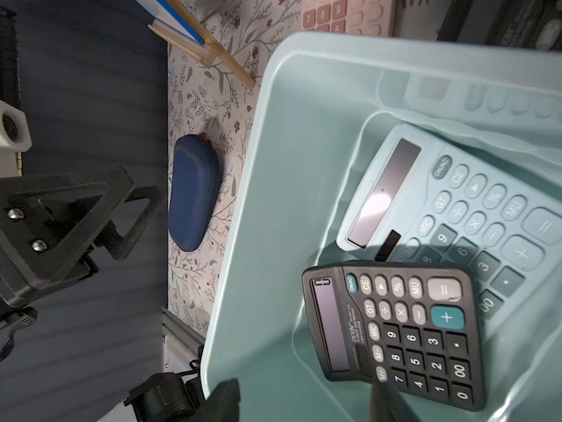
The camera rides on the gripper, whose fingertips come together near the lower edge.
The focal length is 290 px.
Is the mint calculator at 474,203 left or right of the robot hand?
Answer: right
In which direction and by how much should the end effector translate sideways to align with the mint-green storage box at 287,180? Roughly is fine. Don't use digits.
Answer: left by seventeen millimetres
In the direction the gripper is pointing, how far off is the black calculator at 398,336? Roughly is fine. Don't use digits.
Answer: one hundred twenty-five millimetres
Find the depth of the mint calculator at 474,203. Roughly is fine. Don't use digits.
Answer: two hundred sixteen millimetres
Give the along-axis distance from the fingertip plane to the mint-green storage box at 287,180. Roughly is fine. Don't use digits.
Answer: one hundred fifty-five millimetres
